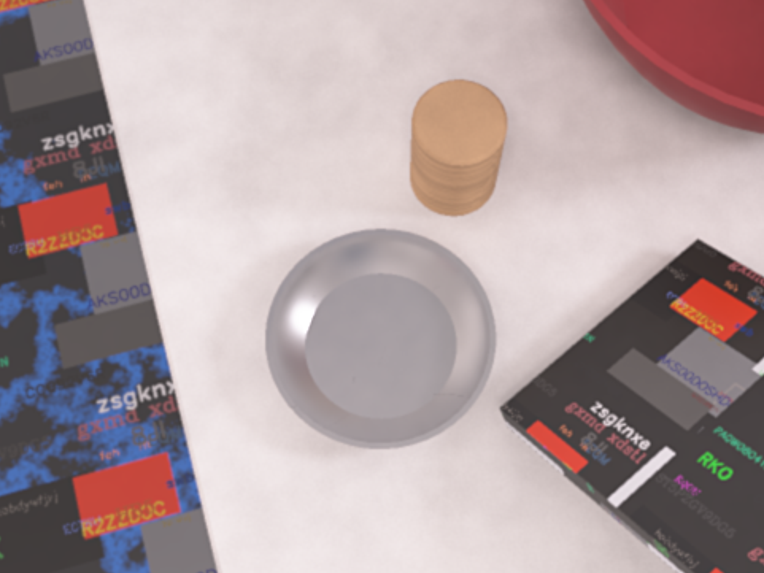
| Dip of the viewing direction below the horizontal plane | 70 deg |
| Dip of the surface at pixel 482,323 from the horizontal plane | 48 deg |
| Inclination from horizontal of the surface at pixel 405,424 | 39 deg |
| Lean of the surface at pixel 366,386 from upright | 90 deg |
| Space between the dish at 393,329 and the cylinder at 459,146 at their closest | 0.7in |
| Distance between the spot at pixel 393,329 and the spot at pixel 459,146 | 3.4in |
